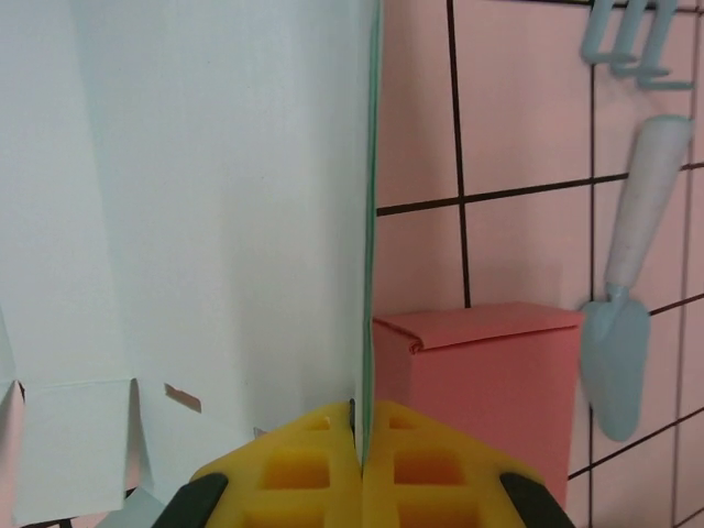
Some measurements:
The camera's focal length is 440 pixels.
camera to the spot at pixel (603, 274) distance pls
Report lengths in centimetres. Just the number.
28.0
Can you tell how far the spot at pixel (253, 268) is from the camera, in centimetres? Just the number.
12.2
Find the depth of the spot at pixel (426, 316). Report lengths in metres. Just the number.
0.214
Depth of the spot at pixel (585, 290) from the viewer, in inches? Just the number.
10.9
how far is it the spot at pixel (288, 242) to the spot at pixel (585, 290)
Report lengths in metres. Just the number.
0.234
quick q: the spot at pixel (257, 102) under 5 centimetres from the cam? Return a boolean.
False
